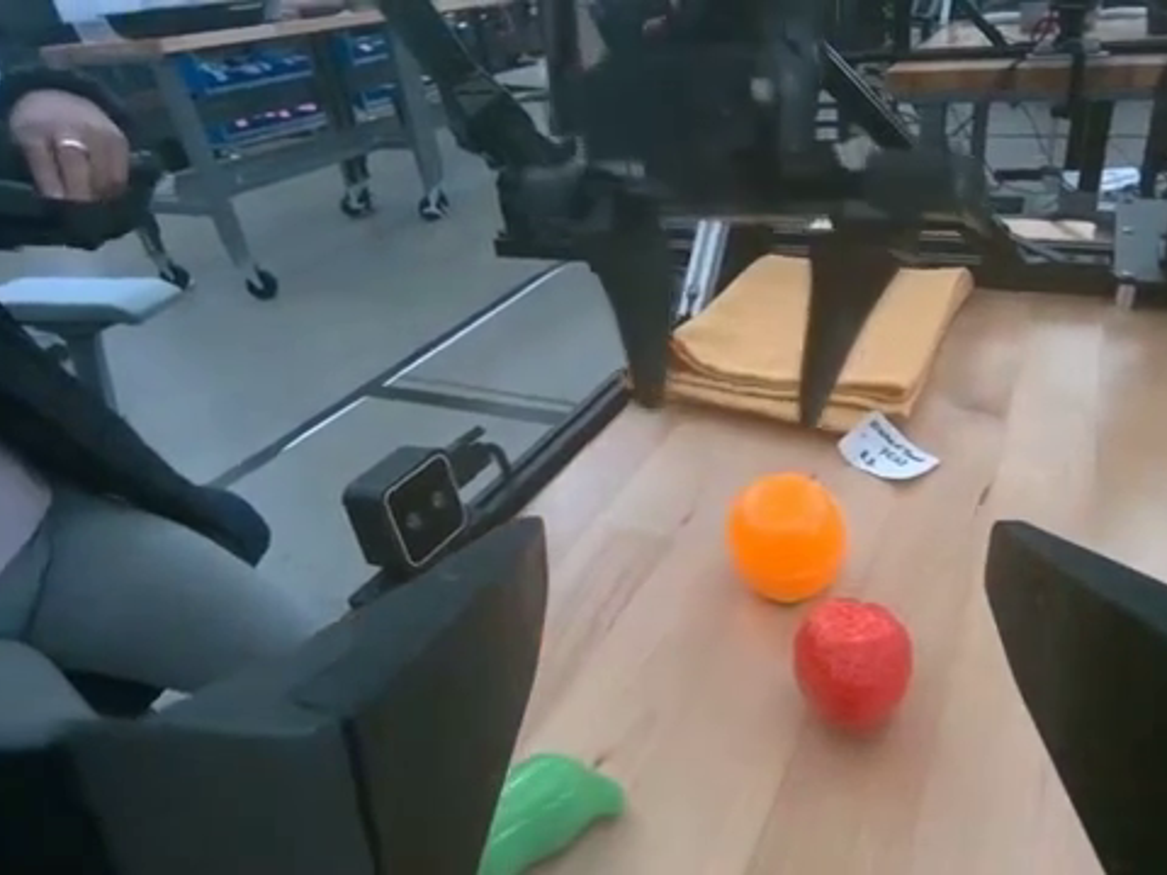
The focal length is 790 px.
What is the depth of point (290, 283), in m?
3.69
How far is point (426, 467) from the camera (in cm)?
37.5
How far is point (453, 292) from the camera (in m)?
3.38
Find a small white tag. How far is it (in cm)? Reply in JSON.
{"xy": [893, 448], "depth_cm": 44.1}
